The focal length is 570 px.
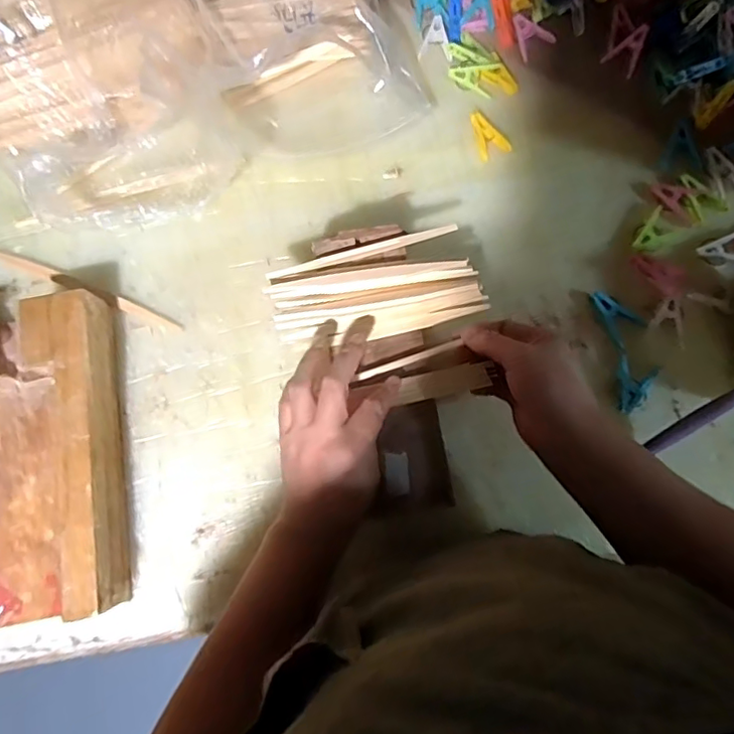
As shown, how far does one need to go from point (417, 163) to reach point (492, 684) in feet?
1.600

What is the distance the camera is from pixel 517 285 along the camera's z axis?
57.3 centimetres

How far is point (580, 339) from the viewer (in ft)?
1.799

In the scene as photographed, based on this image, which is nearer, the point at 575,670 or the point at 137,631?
the point at 575,670

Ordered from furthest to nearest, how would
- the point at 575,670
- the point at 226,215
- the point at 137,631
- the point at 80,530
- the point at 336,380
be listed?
1. the point at 226,215
2. the point at 137,631
3. the point at 80,530
4. the point at 336,380
5. the point at 575,670

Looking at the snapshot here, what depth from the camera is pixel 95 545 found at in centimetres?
47.8

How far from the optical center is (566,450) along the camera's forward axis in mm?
419

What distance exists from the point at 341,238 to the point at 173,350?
0.200 metres

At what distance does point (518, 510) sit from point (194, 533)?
11.39 inches

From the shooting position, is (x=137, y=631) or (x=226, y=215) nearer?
(x=137, y=631)

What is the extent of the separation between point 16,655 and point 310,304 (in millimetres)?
398

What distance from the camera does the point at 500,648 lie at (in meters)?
0.237

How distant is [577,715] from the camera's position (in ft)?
0.684

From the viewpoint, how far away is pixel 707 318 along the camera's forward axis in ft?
1.791

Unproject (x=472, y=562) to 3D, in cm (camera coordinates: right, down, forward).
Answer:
(5.7, 10.5, 32.1)

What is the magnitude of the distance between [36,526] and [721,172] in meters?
0.736

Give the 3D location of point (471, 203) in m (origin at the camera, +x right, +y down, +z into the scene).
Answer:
(0.109, -0.170, 0.583)

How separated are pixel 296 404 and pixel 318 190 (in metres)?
0.264

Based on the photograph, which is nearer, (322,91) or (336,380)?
(336,380)

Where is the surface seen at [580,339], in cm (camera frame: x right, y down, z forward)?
(20.4, -2.7, 54.8)

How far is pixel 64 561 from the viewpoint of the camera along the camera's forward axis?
1.567 feet

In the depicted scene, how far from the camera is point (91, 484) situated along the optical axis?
48.6cm

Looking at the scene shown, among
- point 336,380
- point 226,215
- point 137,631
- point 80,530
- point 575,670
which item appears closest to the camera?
point 575,670
